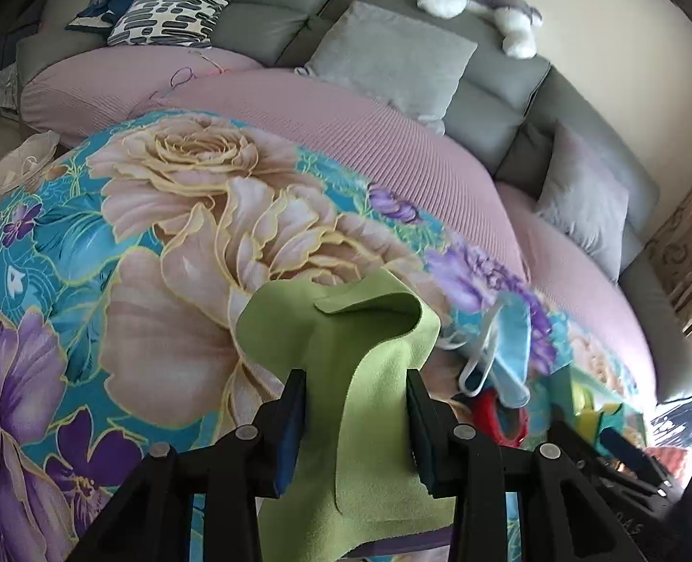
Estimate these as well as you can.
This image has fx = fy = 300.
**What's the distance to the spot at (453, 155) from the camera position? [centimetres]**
58.1

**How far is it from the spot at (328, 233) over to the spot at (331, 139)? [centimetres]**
21.6

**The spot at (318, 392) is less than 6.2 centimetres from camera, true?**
nope

